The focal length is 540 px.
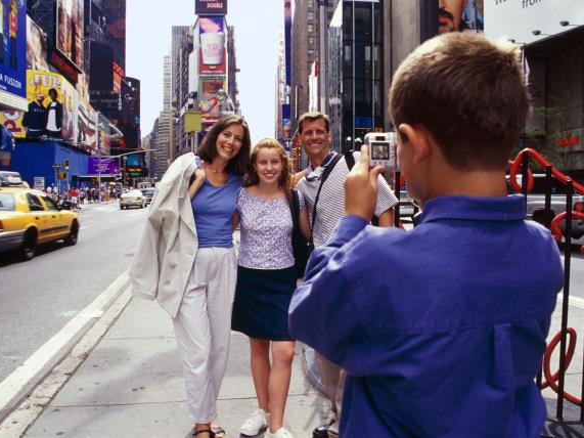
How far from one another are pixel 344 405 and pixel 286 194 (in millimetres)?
2337

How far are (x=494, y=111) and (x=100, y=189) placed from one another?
76574mm

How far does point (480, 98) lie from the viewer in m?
1.05

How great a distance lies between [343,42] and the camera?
2286 inches

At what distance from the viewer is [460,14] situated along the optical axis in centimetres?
5070

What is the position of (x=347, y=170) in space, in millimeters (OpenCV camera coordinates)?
(355, -312, 3443)

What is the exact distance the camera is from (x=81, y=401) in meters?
3.84

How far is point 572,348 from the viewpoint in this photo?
10.00 feet

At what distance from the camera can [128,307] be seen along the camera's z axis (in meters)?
7.12

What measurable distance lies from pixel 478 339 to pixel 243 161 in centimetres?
267

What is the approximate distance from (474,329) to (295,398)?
3080 millimetres

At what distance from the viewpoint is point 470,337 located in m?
1.03

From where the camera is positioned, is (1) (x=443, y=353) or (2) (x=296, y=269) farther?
(2) (x=296, y=269)

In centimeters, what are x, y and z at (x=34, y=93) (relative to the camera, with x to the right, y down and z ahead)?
(-2878, -1398, 5961)

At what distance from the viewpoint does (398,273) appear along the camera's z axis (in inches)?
40.4

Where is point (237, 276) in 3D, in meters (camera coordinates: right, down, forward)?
(-0.34, 0.37, 3.39)

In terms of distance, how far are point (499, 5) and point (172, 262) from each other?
38.7 m

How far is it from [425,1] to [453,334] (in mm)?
57353

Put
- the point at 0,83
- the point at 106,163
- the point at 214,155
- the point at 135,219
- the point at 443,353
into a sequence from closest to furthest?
the point at 443,353 → the point at 214,155 → the point at 135,219 → the point at 0,83 → the point at 106,163

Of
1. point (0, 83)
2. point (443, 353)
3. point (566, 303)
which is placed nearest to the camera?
point (443, 353)

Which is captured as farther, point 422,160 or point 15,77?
point 15,77

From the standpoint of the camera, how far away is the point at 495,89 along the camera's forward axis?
3.48 feet

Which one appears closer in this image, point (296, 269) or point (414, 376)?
point (414, 376)
